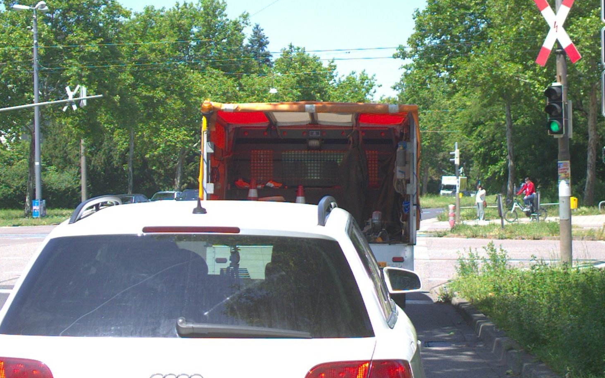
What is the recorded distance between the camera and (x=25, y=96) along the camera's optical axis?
7523cm

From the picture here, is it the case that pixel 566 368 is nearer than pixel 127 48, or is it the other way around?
pixel 566 368

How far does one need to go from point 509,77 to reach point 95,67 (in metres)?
24.6

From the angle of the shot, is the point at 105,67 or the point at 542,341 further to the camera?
the point at 105,67

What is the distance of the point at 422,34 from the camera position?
71300mm

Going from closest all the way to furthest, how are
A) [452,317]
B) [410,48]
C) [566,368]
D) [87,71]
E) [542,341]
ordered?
[566,368] → [542,341] → [452,317] → [410,48] → [87,71]

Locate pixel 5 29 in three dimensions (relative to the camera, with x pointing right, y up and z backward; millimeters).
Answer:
(-15510, 8310, -73743)

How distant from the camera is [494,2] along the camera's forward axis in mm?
68161

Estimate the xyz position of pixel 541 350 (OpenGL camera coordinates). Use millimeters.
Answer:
(1966, -1318, -11665)

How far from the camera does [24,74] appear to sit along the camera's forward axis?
7301 centimetres

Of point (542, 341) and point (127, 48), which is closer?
point (542, 341)

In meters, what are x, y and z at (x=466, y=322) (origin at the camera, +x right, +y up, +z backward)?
(1.85, -1.49, -15.90)

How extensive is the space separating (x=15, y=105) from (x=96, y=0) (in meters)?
7.11

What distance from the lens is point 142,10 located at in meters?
79.8

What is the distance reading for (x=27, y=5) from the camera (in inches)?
2829

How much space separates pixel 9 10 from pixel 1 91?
22.7 feet

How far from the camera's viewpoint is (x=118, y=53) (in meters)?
77.2

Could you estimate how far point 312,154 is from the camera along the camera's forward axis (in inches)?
681

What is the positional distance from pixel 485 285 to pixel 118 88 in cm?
6078

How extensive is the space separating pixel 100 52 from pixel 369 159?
2416 inches

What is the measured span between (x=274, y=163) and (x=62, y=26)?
59498mm

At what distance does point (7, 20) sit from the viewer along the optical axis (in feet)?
252

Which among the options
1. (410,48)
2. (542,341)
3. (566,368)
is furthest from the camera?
(410,48)
